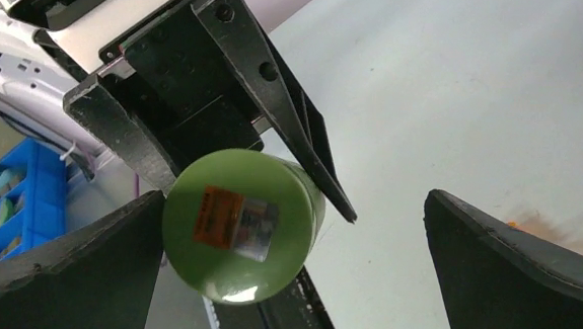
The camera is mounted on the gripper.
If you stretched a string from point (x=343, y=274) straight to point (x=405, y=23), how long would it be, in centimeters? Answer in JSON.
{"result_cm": 38.4}

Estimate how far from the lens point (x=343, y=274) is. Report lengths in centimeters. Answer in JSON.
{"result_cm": 50.6}

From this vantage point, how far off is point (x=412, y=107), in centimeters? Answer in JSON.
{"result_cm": 56.8}

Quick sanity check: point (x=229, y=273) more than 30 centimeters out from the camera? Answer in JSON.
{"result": false}

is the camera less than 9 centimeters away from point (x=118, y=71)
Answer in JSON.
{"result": false}

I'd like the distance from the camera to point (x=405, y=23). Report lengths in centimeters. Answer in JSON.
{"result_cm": 64.7}

